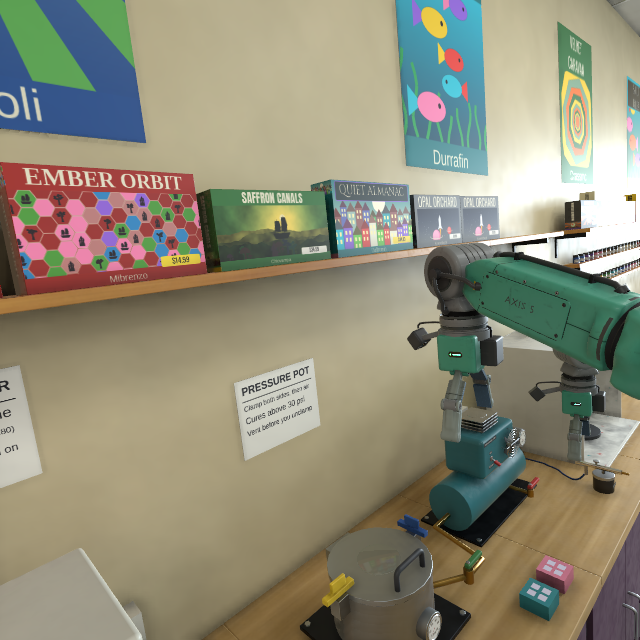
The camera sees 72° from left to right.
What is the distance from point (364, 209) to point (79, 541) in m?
0.958

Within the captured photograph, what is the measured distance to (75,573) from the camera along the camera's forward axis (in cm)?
61.8

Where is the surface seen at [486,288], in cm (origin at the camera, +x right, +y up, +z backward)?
(19.8, 3.7, -51.8)

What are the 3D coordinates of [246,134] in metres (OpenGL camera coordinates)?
(-0.177, 0.447, -1.050)

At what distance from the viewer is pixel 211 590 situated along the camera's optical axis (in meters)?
1.031

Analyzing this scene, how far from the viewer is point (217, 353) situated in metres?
1.019

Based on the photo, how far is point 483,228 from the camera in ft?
5.211

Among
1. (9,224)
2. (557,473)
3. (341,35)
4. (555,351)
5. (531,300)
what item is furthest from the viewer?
(557,473)

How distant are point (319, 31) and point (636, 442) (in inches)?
72.67

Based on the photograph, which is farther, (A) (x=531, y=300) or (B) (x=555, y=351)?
(B) (x=555, y=351)

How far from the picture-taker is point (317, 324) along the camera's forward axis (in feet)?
4.047

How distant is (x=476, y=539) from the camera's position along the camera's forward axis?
48.85 inches

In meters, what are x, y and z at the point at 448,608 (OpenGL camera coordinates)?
(0.299, -0.671, -1.014)

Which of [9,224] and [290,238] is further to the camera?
[290,238]

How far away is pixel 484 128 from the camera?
1.848 metres

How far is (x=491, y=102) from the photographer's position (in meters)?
1.891

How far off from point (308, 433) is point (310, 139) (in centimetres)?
81.3

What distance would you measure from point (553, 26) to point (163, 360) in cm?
269.1

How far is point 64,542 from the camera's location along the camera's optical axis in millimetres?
813

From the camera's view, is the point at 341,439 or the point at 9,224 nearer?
the point at 9,224

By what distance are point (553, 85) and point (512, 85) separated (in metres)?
0.539

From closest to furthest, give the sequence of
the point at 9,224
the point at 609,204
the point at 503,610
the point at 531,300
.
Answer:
the point at 531,300
the point at 9,224
the point at 503,610
the point at 609,204

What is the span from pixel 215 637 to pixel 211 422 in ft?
1.648
